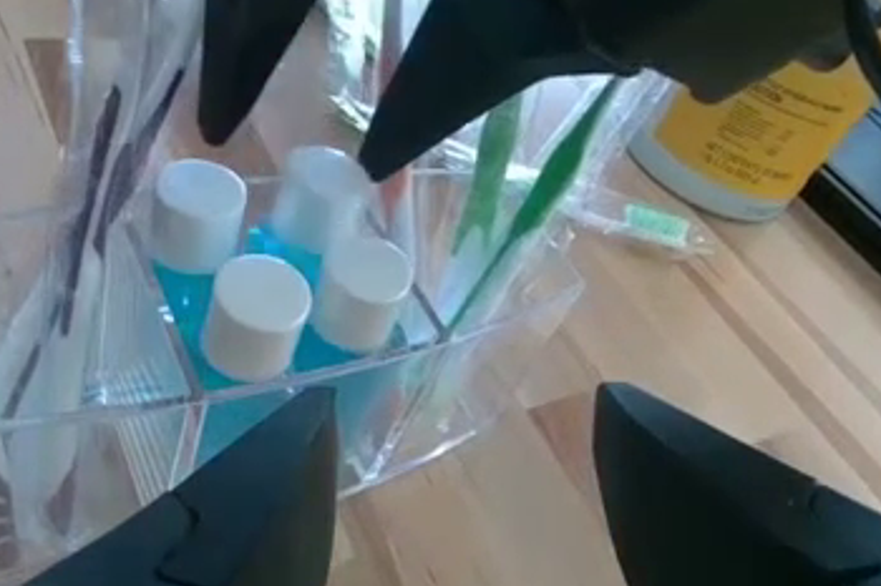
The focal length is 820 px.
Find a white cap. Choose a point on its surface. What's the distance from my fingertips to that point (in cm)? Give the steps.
Where the fingertips would meet: pixel (481, 412), depth: about 10.9 cm
White cap: pixel (260, 287), depth: about 18.5 cm
Forward = object depth - fingertip depth = 18.5 - 10.9 = 7.6 cm
Right of the fingertips: about -4.3 cm
Down from the fingertips: about -1.5 cm
Straight-line distance = sqrt(forward^2 + right^2 + down^2) = sqrt(7.6^2 + (-4.3)^2 + (-1.5)^2) = 8.9 cm
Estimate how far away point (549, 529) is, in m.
0.272
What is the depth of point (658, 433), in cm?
8.7
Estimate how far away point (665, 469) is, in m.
0.083
